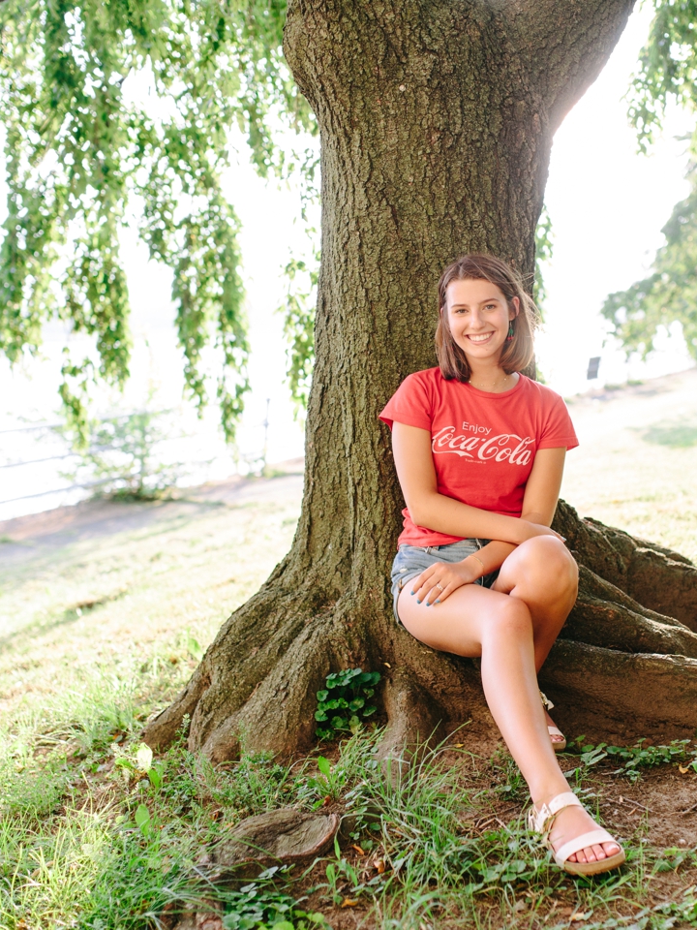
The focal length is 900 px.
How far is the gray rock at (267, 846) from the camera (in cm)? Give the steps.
Edge pixels: (209, 860), (340, 819)
Physical size: about 37.2 cm
Apparent size = sqrt((340 - 209)^2 + (860 - 819)^2) = 137 px
Distance = focal length * physical size / apparent size = 900 * 37.2 / 137 = 244.4 cm
